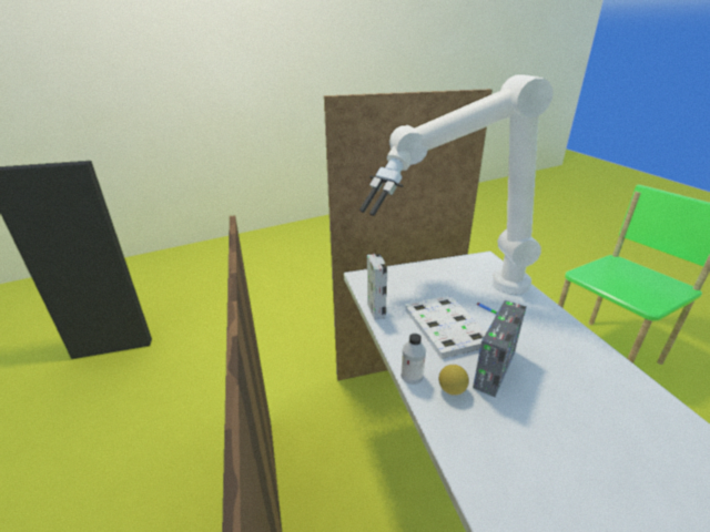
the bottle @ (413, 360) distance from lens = 934 millimeters
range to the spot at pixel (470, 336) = 1093 millimeters
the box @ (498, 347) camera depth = 866 millimeters
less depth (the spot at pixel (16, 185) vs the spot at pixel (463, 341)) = the spot at pixel (463, 341)
